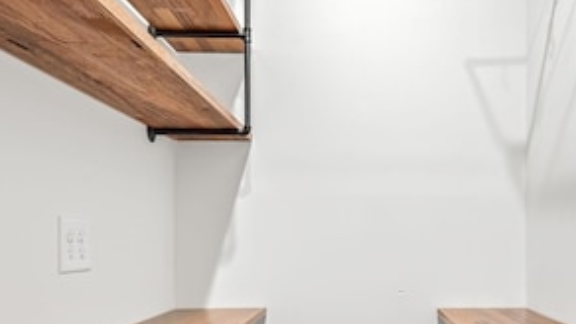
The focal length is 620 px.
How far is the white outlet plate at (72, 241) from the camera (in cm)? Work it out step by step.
Edge pixels: (73, 217), (74, 273)
Physical size ~ 11.8 cm
Size in the image = sqrt((74 - 73)**2 + (273 - 217)**2) = 56 px
Distance = focal length * physical size / size in the image = 620 * 11.8 / 56 = 130.6 cm
